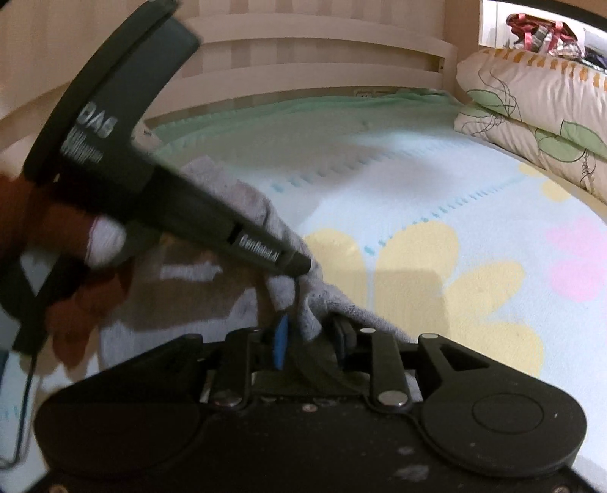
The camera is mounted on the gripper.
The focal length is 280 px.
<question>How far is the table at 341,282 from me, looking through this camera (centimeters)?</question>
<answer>Not visible.</answer>
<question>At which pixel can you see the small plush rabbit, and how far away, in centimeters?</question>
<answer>Not in this picture.</answer>
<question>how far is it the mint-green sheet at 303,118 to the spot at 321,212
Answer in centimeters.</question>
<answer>38.3 cm.</answer>
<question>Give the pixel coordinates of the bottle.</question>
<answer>Can't see any bottle.</answer>
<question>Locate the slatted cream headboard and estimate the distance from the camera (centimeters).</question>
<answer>322,49, 60.7 cm</answer>
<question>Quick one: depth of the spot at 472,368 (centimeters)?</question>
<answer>6.8 cm.</answer>
